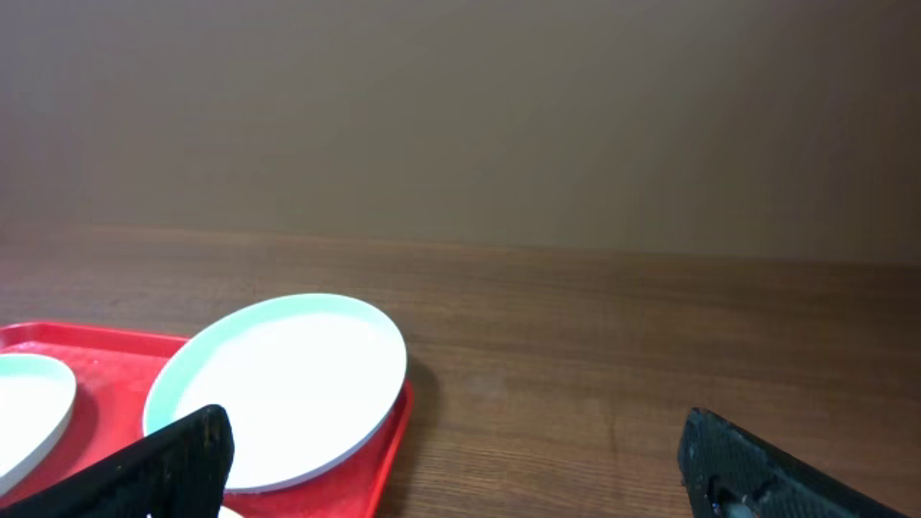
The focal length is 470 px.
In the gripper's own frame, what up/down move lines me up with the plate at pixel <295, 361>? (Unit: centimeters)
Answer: 17.0 down
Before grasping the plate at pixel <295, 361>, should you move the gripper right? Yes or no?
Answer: No.
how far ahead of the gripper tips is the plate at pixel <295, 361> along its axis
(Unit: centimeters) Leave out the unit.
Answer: 24.4
